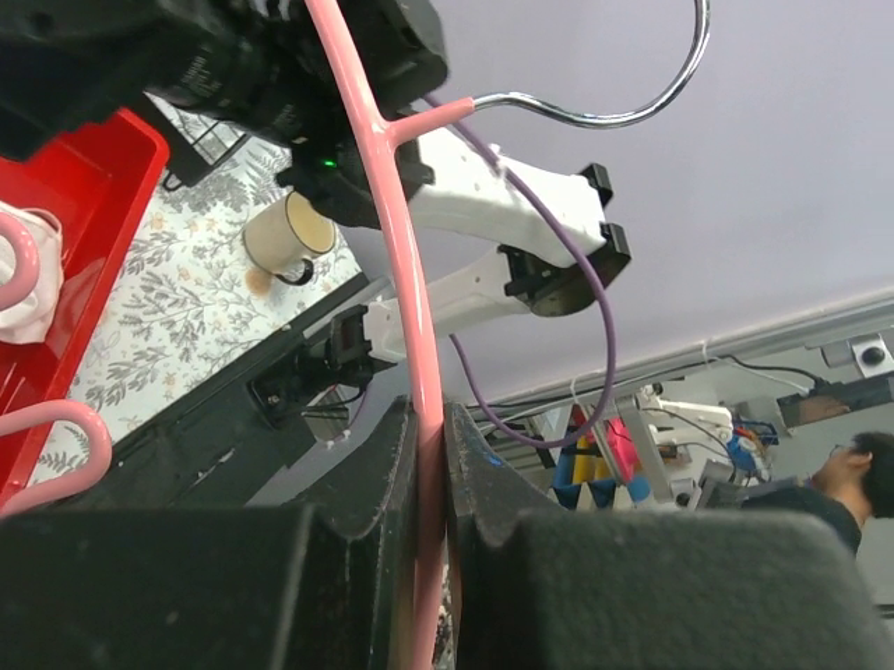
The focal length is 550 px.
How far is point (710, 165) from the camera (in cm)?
72.0
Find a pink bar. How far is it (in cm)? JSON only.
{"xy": [398, 251], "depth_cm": 12.4}
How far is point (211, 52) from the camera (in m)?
0.218
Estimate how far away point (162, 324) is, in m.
0.580
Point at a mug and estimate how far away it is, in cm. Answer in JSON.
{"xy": [287, 237], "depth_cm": 68.4}
